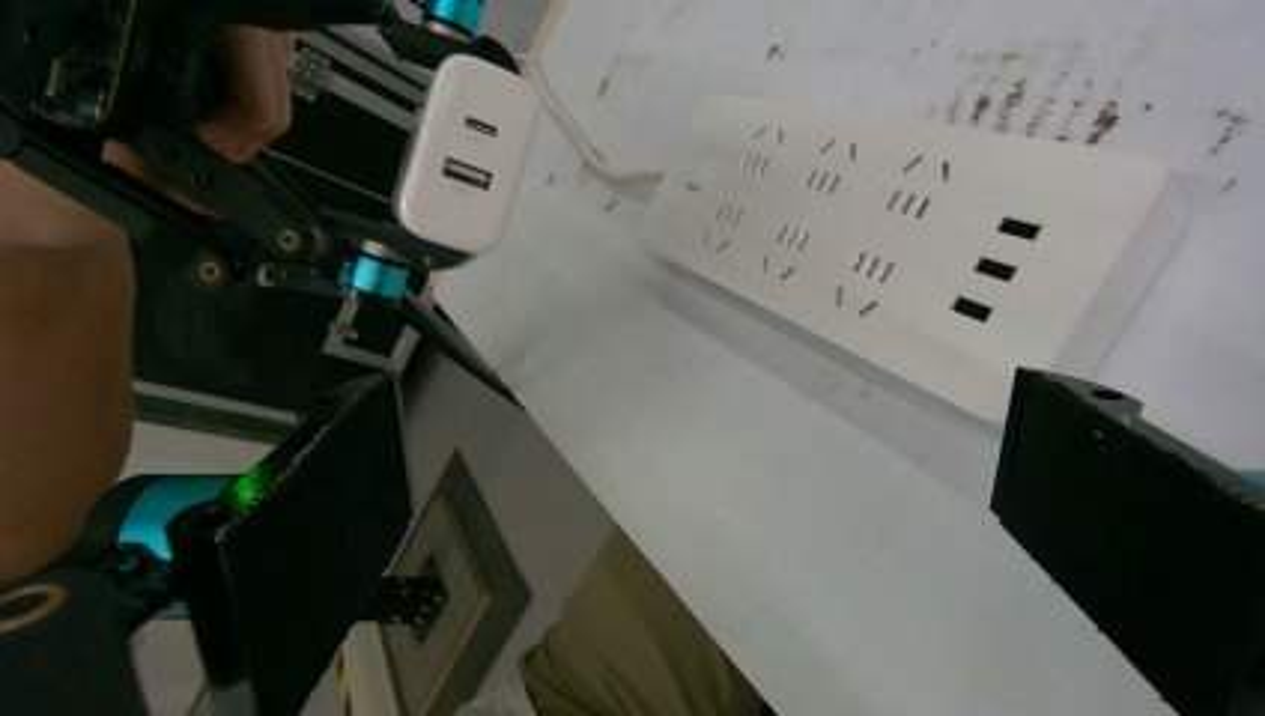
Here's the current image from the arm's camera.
Real-world size check: the power strip or the white plug-in charger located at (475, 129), which is smaller? white plug-in charger
With the power strip as the reference, is the white plug-in charger to its left or right in the image? left
Which vertical direction in the image is the white plug-in charger from the power strip? Answer up or down. up
